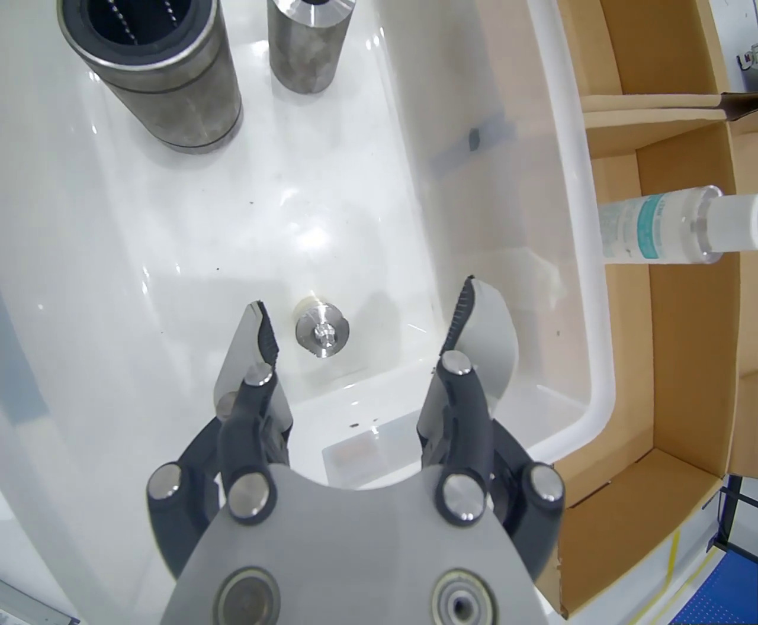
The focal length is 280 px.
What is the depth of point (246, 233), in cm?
15.9
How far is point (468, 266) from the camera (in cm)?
16.1
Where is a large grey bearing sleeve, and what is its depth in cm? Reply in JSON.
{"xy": [157, 71], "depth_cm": 8.7}
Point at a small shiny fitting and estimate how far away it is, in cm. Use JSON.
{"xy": [321, 335], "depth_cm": 15.6}
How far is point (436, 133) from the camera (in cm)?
15.0
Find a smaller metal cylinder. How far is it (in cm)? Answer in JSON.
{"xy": [308, 44], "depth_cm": 12.1}
